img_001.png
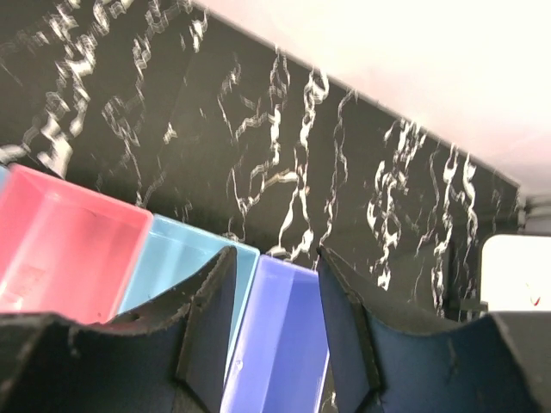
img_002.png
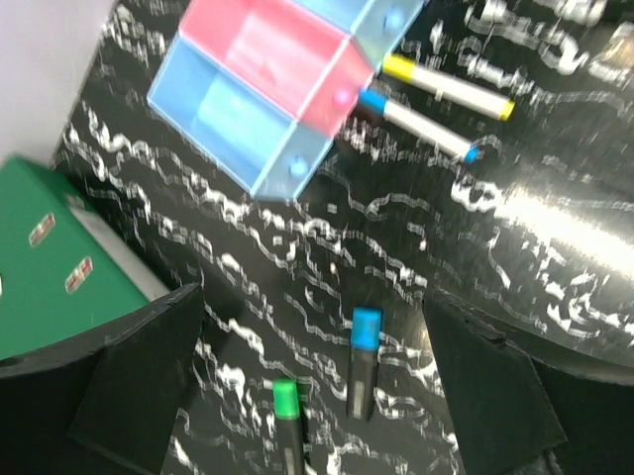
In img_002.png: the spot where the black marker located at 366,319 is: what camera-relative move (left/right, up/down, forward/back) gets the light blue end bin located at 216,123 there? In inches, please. 6.3 right, 8.0 down and 3.2 back
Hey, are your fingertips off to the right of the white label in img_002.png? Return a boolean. true
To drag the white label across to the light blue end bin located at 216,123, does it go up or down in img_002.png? up
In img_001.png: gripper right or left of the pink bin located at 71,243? right
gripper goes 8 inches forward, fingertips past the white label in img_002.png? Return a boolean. true
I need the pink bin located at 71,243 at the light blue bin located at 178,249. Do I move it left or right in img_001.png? right
